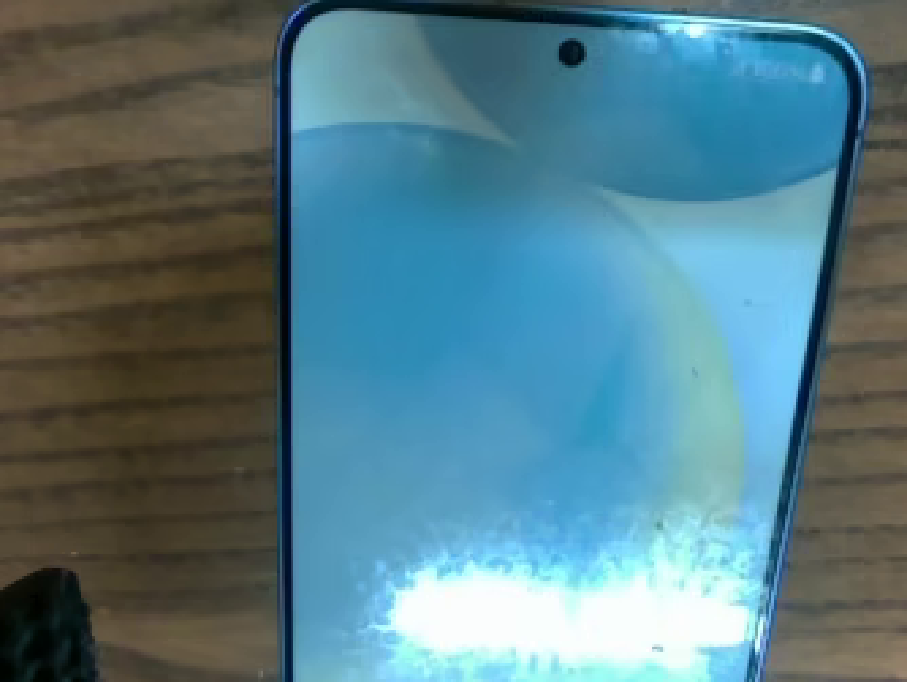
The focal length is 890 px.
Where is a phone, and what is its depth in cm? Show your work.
Position in the image: (566, 169)
Opposite edges: (281, 393), (813, 393)
Apparent size = 813 - 281 = 532 px
True size ≈ 7.5 cm
Depth = focal length · true size / apparent size = 890 · 7.5 / 532 = 12.5 cm
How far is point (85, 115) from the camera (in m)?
0.121
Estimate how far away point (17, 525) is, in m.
0.141
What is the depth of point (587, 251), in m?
0.118
